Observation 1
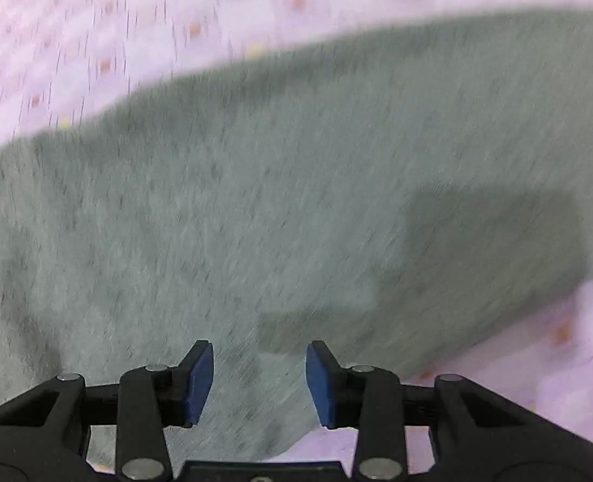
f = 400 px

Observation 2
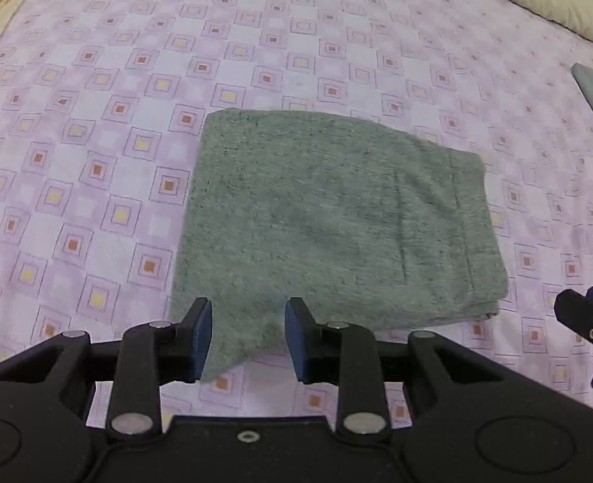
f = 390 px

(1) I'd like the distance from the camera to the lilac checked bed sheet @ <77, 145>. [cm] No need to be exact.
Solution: Roughly 30 cm.
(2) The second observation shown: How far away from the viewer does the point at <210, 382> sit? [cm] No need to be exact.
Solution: Roughly 23 cm.
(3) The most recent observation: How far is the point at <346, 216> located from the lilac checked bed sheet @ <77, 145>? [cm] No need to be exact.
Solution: Roughly 23 cm.
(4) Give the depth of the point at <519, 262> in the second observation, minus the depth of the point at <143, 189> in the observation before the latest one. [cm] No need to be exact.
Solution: 8 cm.
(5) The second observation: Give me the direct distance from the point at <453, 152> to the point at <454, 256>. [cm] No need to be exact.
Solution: Roughly 11 cm.
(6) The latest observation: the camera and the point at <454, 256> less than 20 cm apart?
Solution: No.
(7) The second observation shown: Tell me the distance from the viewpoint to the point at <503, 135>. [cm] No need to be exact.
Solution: Roughly 36 cm.
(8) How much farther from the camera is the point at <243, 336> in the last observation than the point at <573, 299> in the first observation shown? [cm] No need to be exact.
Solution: 7 cm.
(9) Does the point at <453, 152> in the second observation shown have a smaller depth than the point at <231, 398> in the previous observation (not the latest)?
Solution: No.
